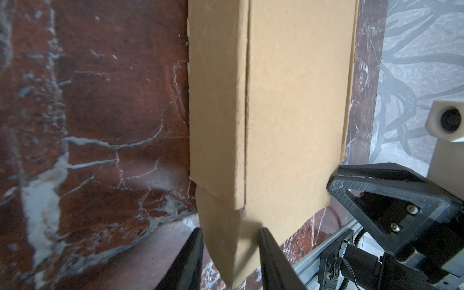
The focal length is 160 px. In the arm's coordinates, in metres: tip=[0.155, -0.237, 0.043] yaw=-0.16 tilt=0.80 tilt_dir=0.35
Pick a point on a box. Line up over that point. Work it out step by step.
Box: pixel (269, 64)
Spot straight below the gripper: (229, 238)
Error right in the image ≈ 0.012 m
Error up in the image ≈ 0.088 m
Image right, in the arm's axes = (cos(yaw), sin(yaw)) = (cos(-0.16), sin(-0.16)) = (0.987, -0.159)
Image up, in the arm's axes = (-sin(yaw), cos(yaw)) = (0.159, 0.987)
Move = error right × image right + error up × image up = 0.012 × (0.987, -0.159) + 0.088 × (0.159, 0.987) = (0.026, 0.085) m
Goal = tip + move = (0.155, -0.237) + (0.026, 0.085) = (0.181, -0.152) m
Distance to move = √(0.026² + 0.085²) = 0.089 m
Lined up before moving (within 0.02 m)? 0.089 ≥ 0.02, so no
